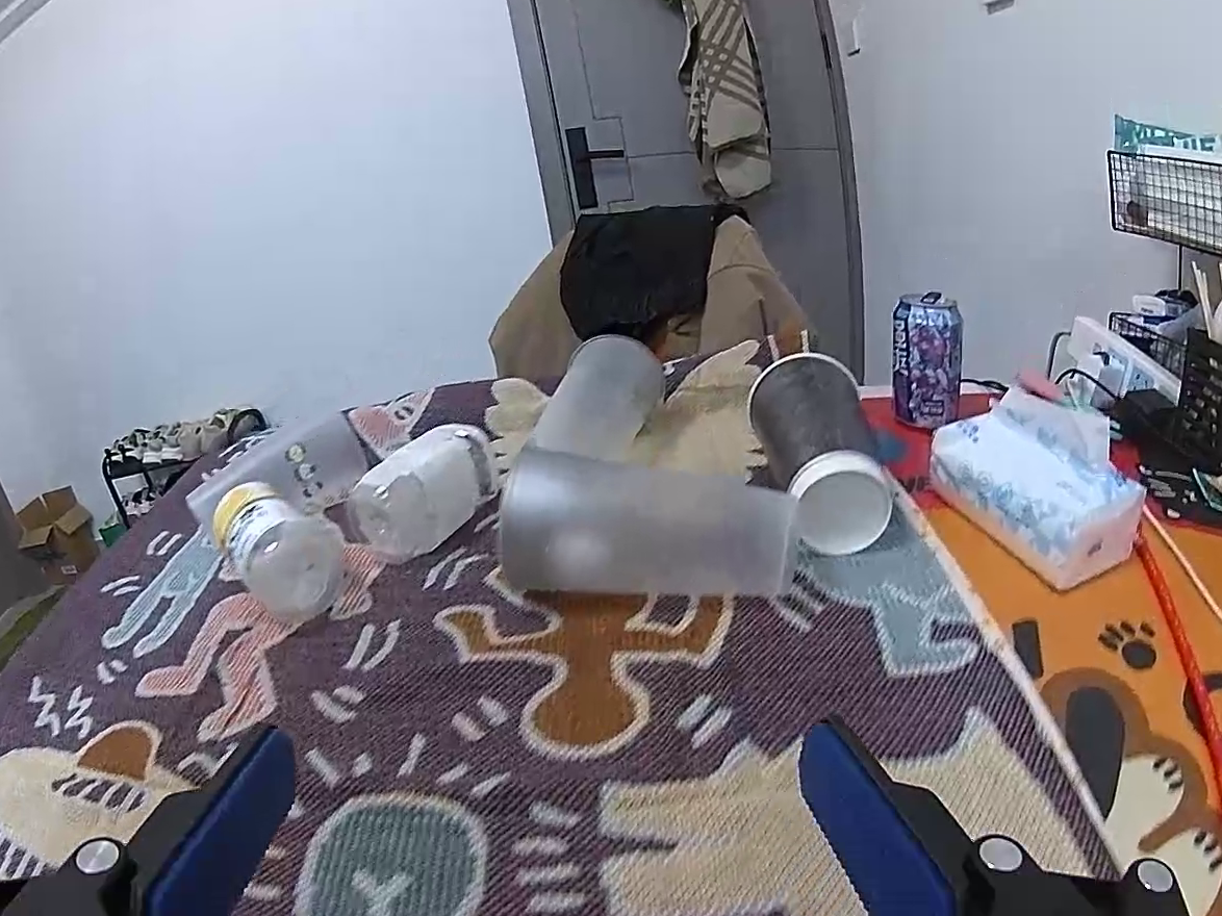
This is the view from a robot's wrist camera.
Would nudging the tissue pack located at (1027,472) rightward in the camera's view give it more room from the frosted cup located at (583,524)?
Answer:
Yes
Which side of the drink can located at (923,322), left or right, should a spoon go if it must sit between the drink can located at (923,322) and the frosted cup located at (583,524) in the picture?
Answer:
Left
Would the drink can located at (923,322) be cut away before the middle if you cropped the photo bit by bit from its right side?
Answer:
Yes
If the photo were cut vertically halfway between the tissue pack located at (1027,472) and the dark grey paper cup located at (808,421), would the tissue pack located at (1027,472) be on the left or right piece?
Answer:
Right
